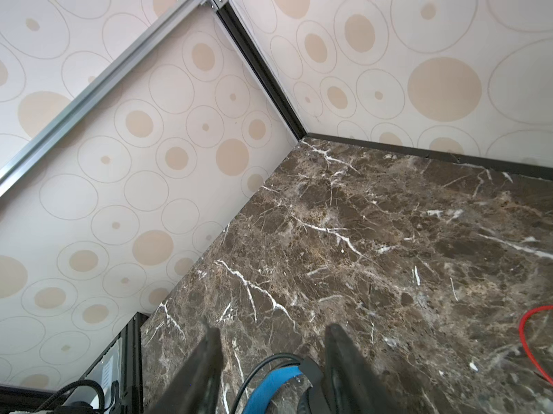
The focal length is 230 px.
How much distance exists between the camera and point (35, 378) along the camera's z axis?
615mm

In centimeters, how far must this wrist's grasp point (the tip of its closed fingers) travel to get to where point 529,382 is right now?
28.7

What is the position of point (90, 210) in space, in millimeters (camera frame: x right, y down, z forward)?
(-453, 7, 560)

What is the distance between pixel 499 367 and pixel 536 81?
0.994ft

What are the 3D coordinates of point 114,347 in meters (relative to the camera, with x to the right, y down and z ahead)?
(-0.454, 0.370, 0.651)

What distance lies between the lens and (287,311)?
1.340ft

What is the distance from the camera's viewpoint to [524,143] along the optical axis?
1.078ft

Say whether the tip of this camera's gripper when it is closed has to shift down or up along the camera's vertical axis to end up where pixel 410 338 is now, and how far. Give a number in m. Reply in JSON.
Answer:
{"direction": "down", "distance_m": 0.102}

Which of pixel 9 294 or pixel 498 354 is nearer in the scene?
pixel 498 354

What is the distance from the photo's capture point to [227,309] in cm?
49.3

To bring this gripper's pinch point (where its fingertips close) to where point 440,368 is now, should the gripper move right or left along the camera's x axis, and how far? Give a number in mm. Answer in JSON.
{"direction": "right", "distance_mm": 182}

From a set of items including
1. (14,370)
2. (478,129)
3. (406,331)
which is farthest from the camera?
(14,370)

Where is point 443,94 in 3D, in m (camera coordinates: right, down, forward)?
(0.260, -0.165, 0.362)

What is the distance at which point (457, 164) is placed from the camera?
0.380m

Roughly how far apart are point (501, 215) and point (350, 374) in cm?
36.4

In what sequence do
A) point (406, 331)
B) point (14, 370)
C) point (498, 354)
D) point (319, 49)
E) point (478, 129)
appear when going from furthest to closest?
1. point (14, 370)
2. point (319, 49)
3. point (478, 129)
4. point (406, 331)
5. point (498, 354)

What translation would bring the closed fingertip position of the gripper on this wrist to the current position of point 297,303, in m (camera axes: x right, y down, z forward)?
(0.037, 0.107, 0.310)

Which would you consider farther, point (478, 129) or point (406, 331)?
point (478, 129)

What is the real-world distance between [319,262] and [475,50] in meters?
0.355

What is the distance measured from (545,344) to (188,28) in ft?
2.541

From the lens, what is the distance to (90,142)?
0.523 m

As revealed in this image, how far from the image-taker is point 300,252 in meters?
0.467

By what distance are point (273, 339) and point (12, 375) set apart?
0.717 meters

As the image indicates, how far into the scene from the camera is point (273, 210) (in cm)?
59.5

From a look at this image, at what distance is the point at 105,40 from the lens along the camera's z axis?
0.484 metres

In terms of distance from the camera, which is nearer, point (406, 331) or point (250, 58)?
point (406, 331)

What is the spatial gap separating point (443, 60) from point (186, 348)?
663mm
